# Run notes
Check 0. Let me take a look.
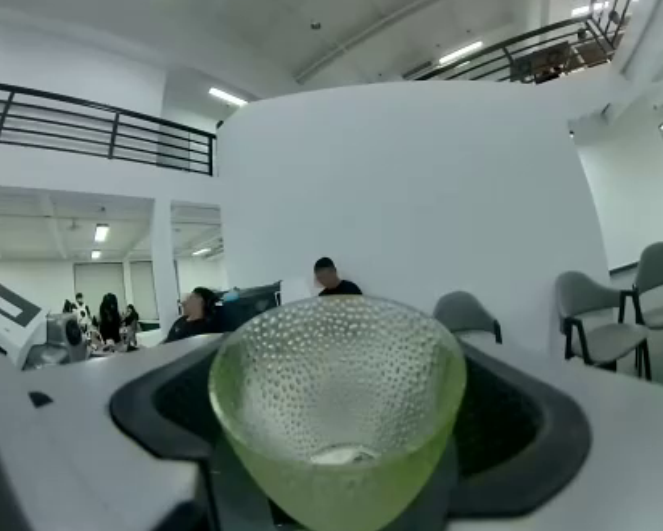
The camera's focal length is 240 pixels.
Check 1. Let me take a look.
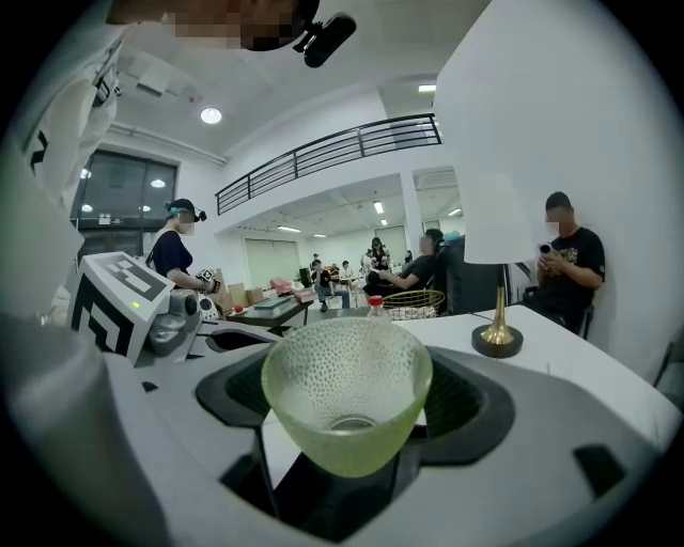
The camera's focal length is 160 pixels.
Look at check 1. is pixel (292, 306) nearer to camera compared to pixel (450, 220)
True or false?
true
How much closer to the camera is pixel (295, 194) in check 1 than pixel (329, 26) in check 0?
2.0 feet
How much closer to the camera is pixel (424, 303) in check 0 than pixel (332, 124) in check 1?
3.7 feet
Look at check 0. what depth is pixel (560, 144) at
3.6 feet
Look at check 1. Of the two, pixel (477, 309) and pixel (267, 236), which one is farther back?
pixel (267, 236)
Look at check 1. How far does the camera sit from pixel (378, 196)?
12.5 feet
